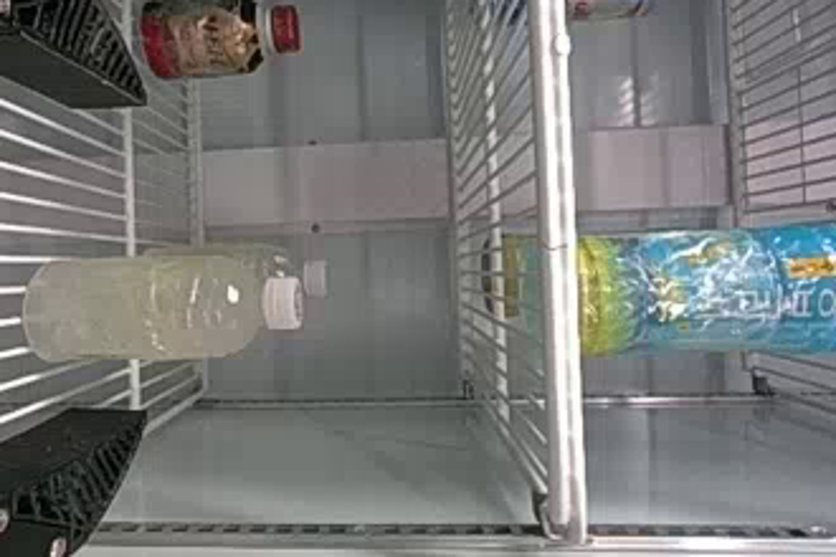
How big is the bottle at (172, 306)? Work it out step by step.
Real size ≈ 15.2 cm
Edge pixels: (23, 309), (299, 304)
Size in pixels = √((299 − 23)² + (309 − 304)²) = 276 px
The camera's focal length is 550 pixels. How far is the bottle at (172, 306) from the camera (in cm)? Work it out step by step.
Distance from the camera = focal length × real size ÷ size in pixels = 550 × 15.2 ÷ 276 = 30.3 cm
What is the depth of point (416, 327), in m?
0.593
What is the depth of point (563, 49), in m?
0.242
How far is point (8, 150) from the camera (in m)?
0.642
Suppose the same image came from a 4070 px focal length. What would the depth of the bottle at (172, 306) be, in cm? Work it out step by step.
Distance from the camera = focal length × real size ÷ size in pixels = 4070 × 15.2 ÷ 276 = 224.1 cm
